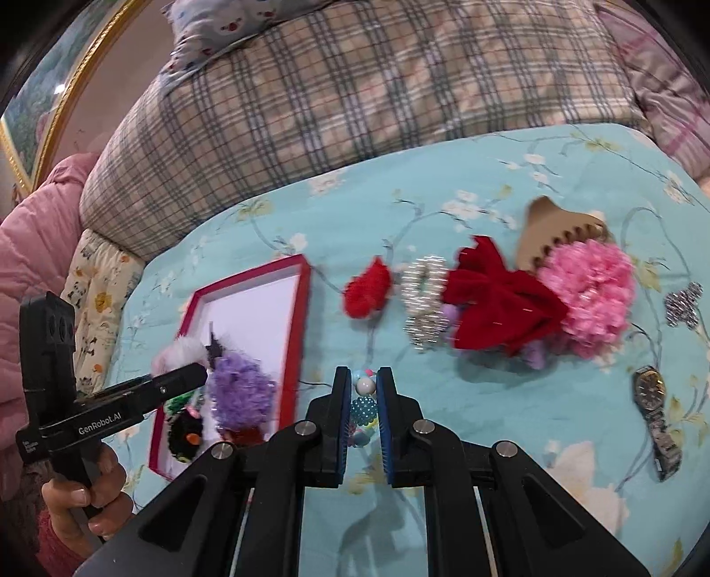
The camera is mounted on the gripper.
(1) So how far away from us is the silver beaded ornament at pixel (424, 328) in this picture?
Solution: approximately 20.7 centimeters
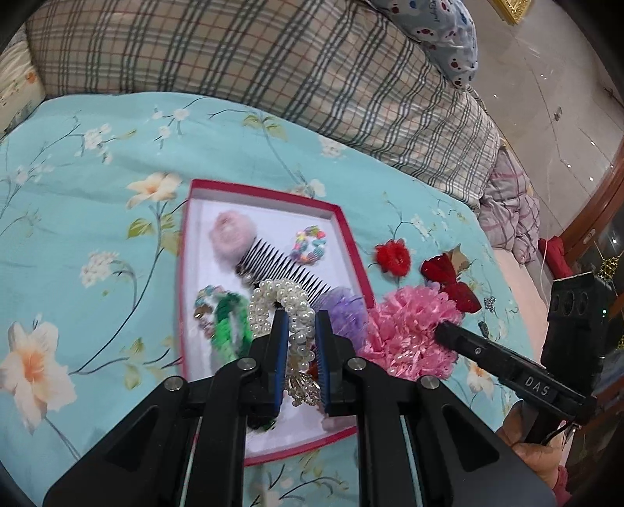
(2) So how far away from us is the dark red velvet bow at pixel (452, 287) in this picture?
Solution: approximately 33.1 centimeters
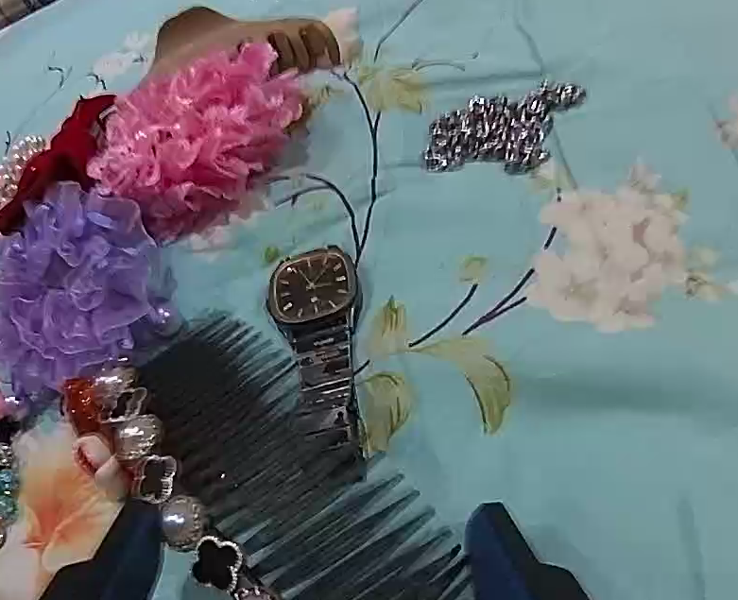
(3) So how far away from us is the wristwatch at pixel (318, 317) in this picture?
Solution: approximately 18.1 centimeters
